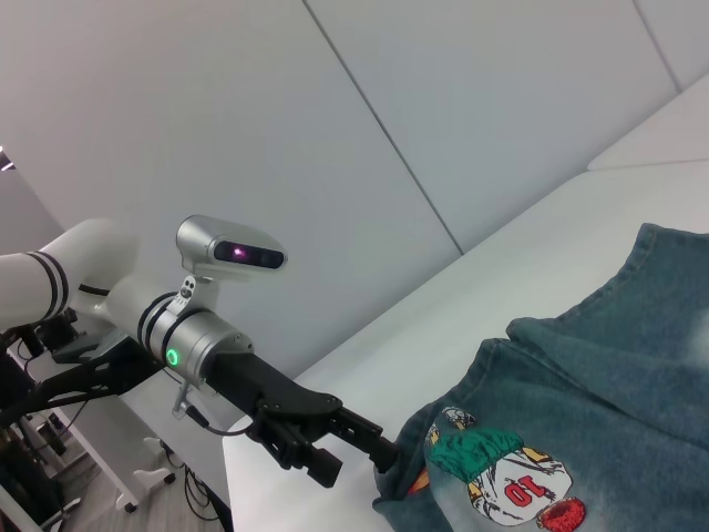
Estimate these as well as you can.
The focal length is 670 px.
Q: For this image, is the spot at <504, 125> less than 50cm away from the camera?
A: nope
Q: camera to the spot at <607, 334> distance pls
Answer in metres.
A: Depth: 0.500m.
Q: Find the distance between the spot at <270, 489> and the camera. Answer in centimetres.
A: Its depth is about 61.7cm.
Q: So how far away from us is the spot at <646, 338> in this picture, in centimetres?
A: It's 46.8cm away.
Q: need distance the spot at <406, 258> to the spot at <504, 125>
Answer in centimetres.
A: 22.4cm or so.
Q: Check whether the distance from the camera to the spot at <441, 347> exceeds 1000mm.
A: nope
